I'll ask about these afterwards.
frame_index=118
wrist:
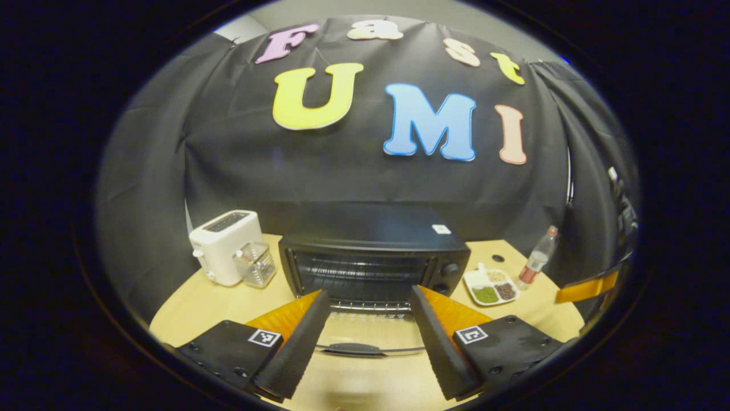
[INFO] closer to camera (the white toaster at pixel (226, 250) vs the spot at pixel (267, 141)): the white toaster at pixel (226, 250)
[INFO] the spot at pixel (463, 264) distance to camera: 0.293 meters
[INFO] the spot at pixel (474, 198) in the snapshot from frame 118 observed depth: 0.613 meters
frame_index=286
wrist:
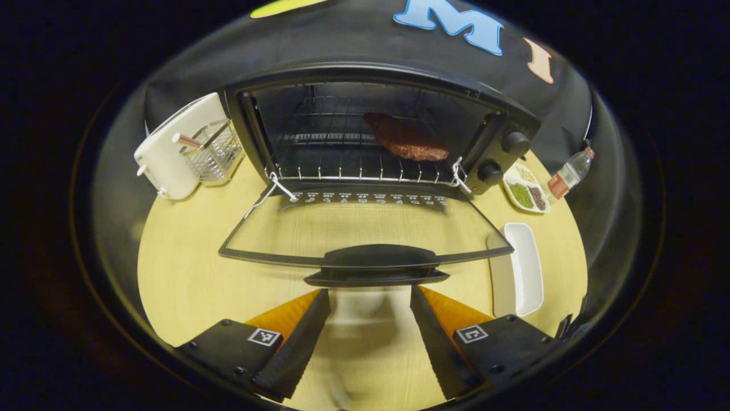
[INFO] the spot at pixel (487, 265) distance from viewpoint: 0.211 meters
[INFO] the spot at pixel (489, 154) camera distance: 0.185 meters
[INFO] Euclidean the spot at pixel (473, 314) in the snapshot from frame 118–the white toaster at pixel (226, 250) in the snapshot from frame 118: 0.491 meters
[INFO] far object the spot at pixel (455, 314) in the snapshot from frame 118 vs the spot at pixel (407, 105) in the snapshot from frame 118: the spot at pixel (407, 105) in the snapshot from frame 118
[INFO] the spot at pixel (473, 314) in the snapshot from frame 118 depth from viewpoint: 0.083 meters
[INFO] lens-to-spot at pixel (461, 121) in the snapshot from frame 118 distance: 0.510 meters
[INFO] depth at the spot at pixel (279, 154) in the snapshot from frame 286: 0.214 meters
